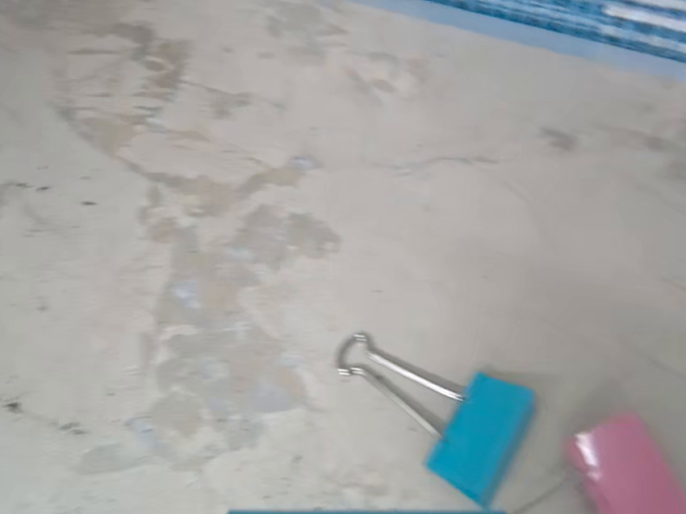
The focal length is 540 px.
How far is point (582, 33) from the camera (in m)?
0.404
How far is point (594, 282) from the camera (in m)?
0.294
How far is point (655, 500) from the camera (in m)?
0.225
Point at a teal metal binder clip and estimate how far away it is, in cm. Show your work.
Pixel: (477, 445)
Endpoints: (337, 369), (514, 451)
Apparent span = sqrt((514 - 337)^2 + (451 - 369)^2) = 195 px
True span: about 9.4 cm
Depth = focal length * true span / apparent span = 540 * 9.4 / 195 = 26.0 cm
